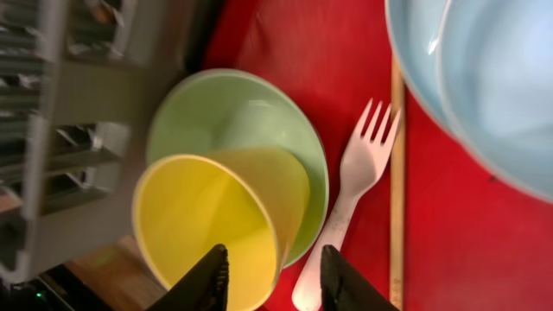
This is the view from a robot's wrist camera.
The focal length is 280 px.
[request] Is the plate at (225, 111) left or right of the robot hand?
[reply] left
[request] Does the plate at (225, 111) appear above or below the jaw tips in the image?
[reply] above
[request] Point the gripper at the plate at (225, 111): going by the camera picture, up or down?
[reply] up
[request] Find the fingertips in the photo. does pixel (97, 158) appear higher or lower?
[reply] higher
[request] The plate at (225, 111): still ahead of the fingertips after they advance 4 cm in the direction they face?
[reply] yes
